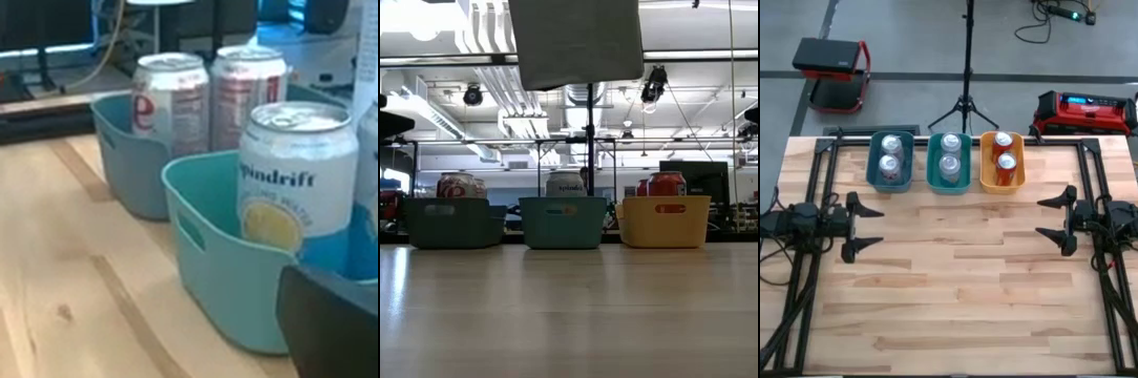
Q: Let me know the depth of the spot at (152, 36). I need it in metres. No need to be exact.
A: The depth is 3.7 meters.
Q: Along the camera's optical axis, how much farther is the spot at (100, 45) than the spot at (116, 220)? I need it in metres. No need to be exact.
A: Estimated 3.5 meters.
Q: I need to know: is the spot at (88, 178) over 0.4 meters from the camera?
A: yes
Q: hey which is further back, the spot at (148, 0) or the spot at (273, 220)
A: I think the spot at (148, 0).
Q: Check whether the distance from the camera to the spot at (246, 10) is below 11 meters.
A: yes
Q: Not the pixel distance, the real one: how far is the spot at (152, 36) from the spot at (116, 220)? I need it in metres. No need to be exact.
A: 3.3 meters or so.
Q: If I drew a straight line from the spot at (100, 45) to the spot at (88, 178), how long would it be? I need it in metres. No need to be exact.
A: Roughly 3.6 meters.
